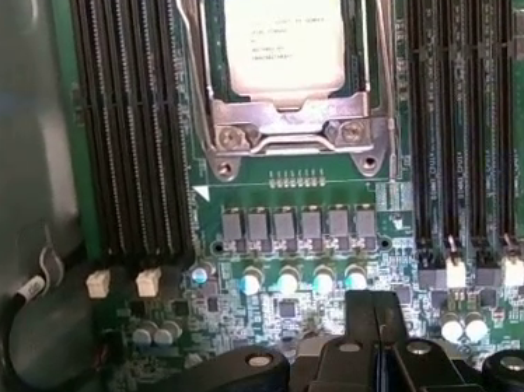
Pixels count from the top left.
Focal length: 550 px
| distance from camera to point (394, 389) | 10.8 centimetres. |
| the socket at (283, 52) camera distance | 19.7 centimetres. |
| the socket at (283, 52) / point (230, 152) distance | 4.3 centimetres. |
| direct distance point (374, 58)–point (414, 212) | 5.9 centimetres. |
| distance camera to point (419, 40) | 18.8 centimetres. |
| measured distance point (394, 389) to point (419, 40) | 12.6 centimetres. |
